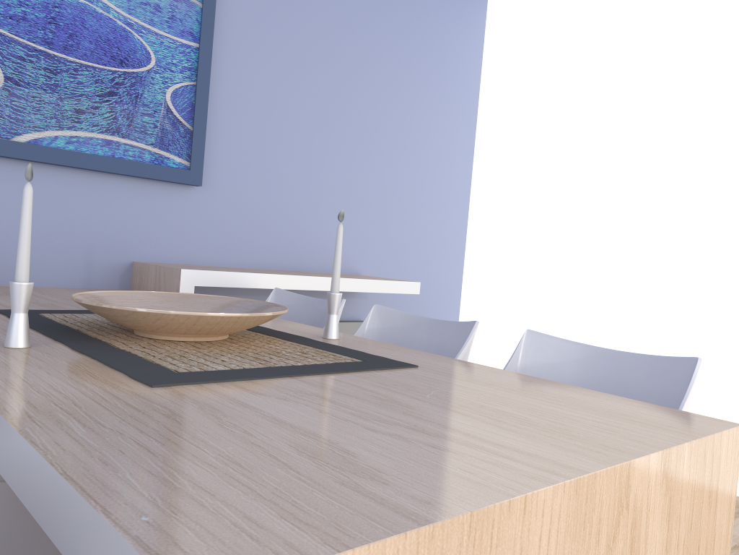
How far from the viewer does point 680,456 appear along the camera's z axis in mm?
904

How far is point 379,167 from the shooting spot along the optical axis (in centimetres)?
362

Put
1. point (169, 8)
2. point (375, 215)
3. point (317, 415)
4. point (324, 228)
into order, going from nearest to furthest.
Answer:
point (317, 415)
point (169, 8)
point (324, 228)
point (375, 215)

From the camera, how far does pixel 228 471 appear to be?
0.64 meters

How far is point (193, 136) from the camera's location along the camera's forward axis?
2.79 m

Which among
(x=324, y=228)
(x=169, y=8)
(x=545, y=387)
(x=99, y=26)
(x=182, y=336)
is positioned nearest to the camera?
(x=545, y=387)

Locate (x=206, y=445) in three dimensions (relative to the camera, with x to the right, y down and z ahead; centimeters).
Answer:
(-18, 19, 72)

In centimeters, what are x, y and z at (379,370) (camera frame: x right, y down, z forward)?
(2, 19, 129)

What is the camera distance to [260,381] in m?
1.08

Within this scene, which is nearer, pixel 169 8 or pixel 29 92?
pixel 29 92

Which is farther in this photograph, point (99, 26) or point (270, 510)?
point (99, 26)

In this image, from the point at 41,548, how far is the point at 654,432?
2.98 ft

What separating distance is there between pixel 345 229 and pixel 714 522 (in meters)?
2.65

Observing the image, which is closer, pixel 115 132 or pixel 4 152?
pixel 4 152

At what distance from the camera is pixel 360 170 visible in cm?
353

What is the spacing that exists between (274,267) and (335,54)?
1.16 meters

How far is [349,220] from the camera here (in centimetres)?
351

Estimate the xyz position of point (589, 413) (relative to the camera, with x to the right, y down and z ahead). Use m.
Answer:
(0.36, 0.22, 1.06)

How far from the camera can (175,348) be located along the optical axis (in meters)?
1.33

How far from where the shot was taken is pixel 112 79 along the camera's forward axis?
8.34 feet

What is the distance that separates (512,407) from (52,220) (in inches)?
83.1

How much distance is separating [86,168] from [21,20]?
56 centimetres

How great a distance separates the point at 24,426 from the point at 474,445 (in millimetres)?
533
